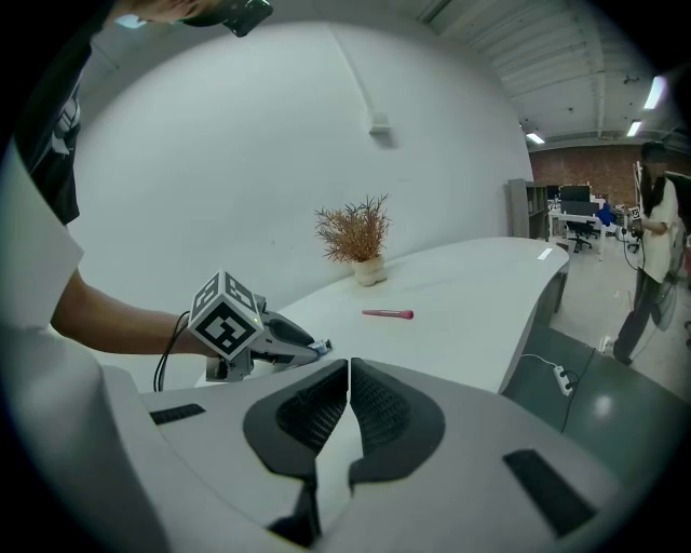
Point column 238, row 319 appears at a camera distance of 15.4 cm.
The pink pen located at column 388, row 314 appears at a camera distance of 33.6 cm.
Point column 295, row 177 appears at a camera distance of 51.0 cm.
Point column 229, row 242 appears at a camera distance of 49.2 cm.
